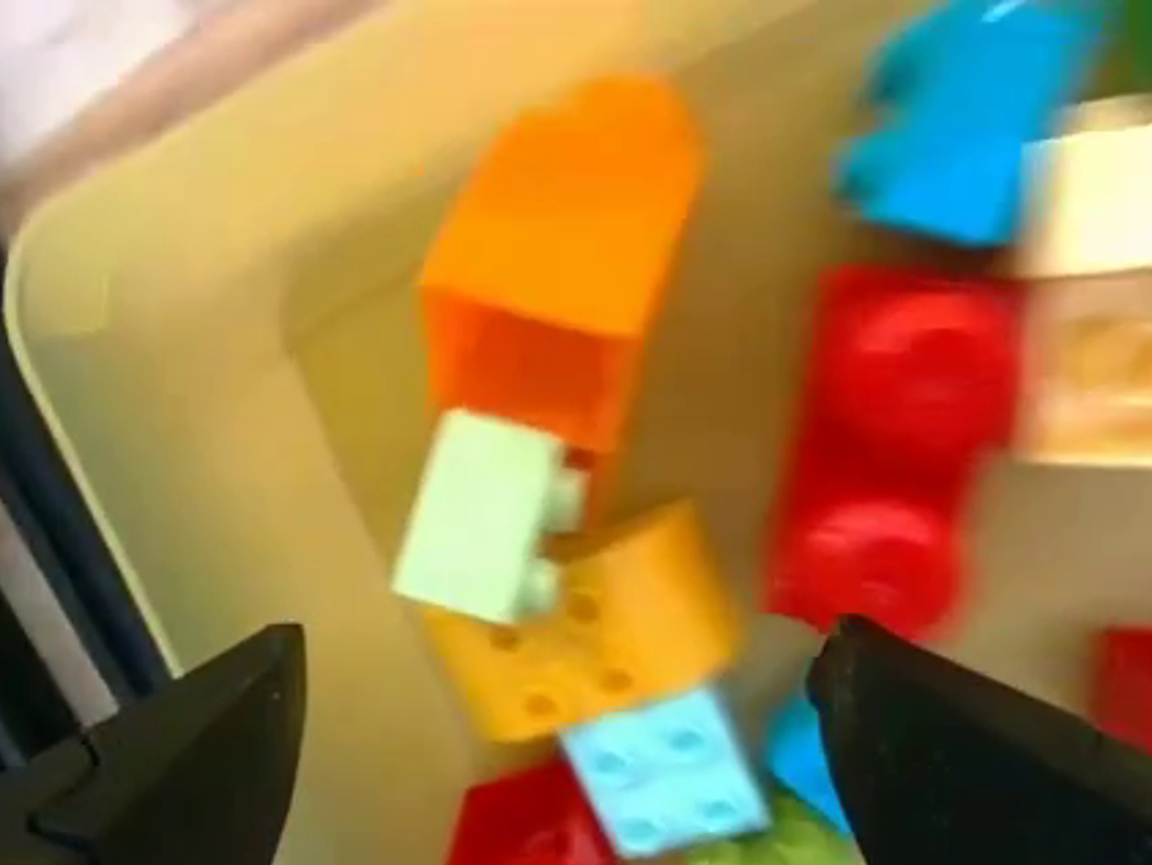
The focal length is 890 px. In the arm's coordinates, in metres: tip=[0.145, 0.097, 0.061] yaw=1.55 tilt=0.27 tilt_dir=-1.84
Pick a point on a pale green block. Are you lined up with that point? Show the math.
Pale green block: pixel (502, 491)
Going straight down, the gripper lands at: (618, 508)
Error right in the image ~ -0.016 m
Error up in the image ~ 0.010 m
Image right, in the arm's axes = (cos(yaw), sin(yaw)) = (cos(1.55), sin(1.55)) = (0.021, 1.000)
Image up, in the arm's axes = (-sin(yaw), cos(yaw)) = (-1.000, 0.021)
Move = error right * image right + error up * image up = -0.016 * (0.021, 1.000) + 0.010 * (-1.000, 0.021) = (-0.010, -0.016) m
Target = tip + move = (0.145, 0.097) + (-0.010, -0.016) = (0.135, 0.081) m
Length of the move = sqrt((-0.010)**2 + (-0.016)**2) = 0.019 m
Lined up (within 0.02 m)? 0.019 < 0.02, so yes
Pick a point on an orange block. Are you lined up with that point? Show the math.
Orange block: pixel (543, 277)
Going straight down, the gripper lands at: (618, 508)
Error right in the image ~ -0.008 m
Error up in the image ~ 0.044 m
Image right, in the arm's axes = (cos(yaw), sin(yaw)) = (cos(1.55), sin(1.55)) = (0.021, 1.000)
Image up, in the arm's axes = (-sin(yaw), cos(yaw)) = (-1.000, 0.021)
Move = error right * image right + error up * image up = -0.008 * (0.021, 1.000) + 0.044 * (-1.000, 0.021) = (-0.044, -0.007) m
Target = tip + move = (0.145, 0.097) + (-0.044, -0.007) = (0.101, 0.090) m
Length of the move = sqrt((-0.044)**2 + (-0.007)**2) = 0.045 m
Lined up (within 0.02 m)? 0.045 >= 0.02, so no
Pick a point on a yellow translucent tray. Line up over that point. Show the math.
Yellow translucent tray: pixel (209, 291)
Going straight down, the gripper lands at: (618, 508)
Error right in the image ~ -0.094 m
Error up in the image ~ 0.038 m
Image right, in the arm's axes = (cos(yaw), sin(yaw)) = (cos(1.55), sin(1.55)) = (0.021, 1.000)
Image up, in the arm's axes = (-sin(yaw), cos(yaw)) = (-1.000, 0.021)
Move = error right * image right + error up * image up = -0.094 * (0.021, 1.000) + 0.038 * (-1.000, 0.021) = (-0.040, -0.093) m
Target = tip + move = (0.145, 0.097) + (-0.040, -0.093) = (0.105, 0.004) m
Length of the move = sqrt((-0.040)**2 + (-0.093)**2) = 0.101 m
Lined up before the move (within 0.02 m)? 0.101 >= 0.02, so no
